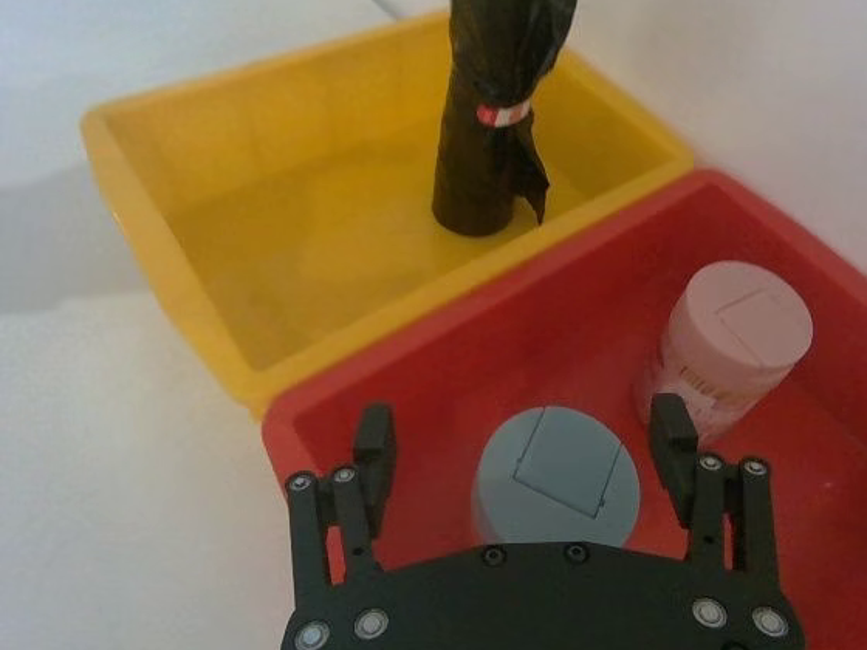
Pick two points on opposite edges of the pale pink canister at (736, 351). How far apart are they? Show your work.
Actual span ≈ 4.9 cm
Endpoints: (683, 292), (771, 390)
Apparent span = √((771 − 683)² + (390 − 292)²) = 132 px
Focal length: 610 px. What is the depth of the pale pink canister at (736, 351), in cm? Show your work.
Depth = focal length × actual span ÷ apparent span = 610 × 4.9 ÷ 132 = 22.6 cm
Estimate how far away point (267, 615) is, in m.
0.223
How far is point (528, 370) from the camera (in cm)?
28.8
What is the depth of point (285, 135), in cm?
33.3
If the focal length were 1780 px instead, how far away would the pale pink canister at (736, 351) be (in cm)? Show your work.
Depth = focal length × actual span ÷ apparent span = 1780 × 4.9 ÷ 132 = 66.1 cm
